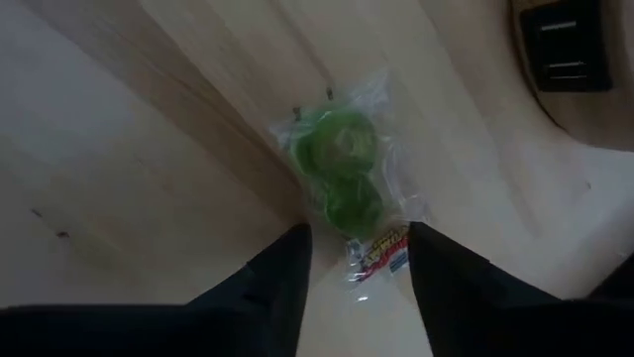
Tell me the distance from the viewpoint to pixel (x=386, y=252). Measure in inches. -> 4.4 inches
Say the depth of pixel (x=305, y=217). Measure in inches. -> 4.1 inches
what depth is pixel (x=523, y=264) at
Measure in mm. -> 139 millimeters
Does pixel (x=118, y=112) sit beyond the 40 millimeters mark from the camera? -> yes
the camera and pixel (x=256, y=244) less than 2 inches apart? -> no
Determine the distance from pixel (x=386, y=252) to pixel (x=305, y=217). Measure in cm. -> 3.2 centimeters
